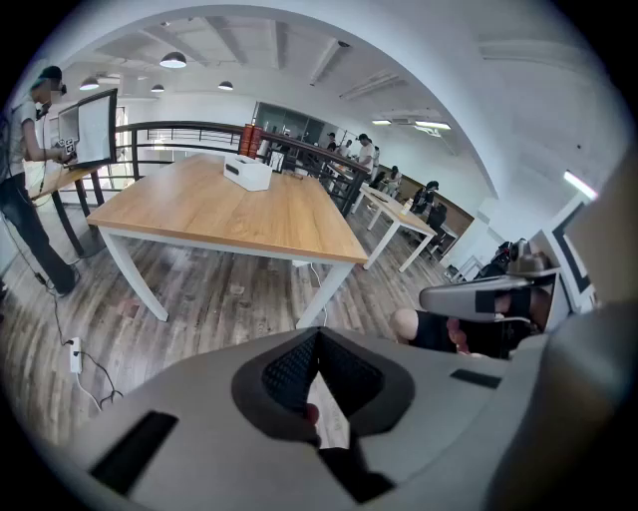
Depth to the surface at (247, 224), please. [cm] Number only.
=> 42.5
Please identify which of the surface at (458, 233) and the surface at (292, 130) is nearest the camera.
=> surface at (458, 233)
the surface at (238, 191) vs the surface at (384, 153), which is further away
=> surface at (384, 153)
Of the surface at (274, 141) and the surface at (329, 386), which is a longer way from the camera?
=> surface at (274, 141)
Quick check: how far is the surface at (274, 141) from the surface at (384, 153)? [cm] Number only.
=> 582.8
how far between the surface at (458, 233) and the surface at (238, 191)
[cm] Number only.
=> 494.4
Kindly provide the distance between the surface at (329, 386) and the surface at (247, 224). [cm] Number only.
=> 44.7
